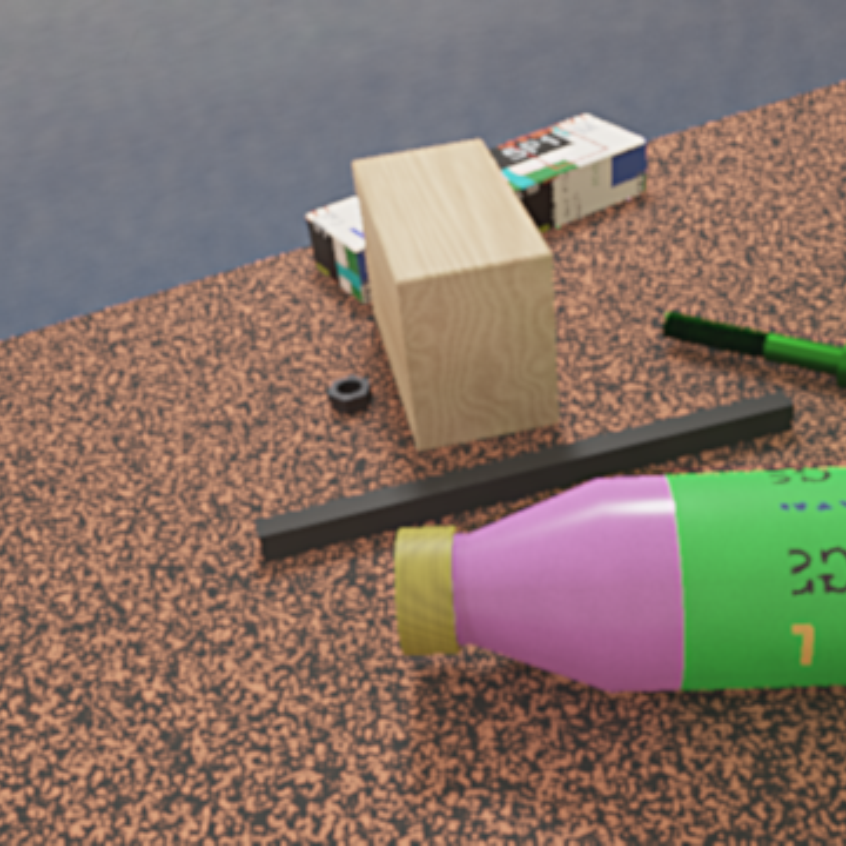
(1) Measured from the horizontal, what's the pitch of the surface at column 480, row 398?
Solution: 90°.
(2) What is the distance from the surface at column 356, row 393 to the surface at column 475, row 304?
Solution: 6 centimeters.
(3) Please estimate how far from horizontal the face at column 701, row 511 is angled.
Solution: 7°.
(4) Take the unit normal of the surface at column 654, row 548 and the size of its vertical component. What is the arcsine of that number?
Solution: 62°.
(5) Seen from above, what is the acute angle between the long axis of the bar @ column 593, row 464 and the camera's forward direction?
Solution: 80°.
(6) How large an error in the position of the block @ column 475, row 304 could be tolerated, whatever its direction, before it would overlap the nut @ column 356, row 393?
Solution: 1 centimeter.
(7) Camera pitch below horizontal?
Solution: 36°.
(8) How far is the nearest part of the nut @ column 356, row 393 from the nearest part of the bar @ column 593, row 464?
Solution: 5 centimeters.
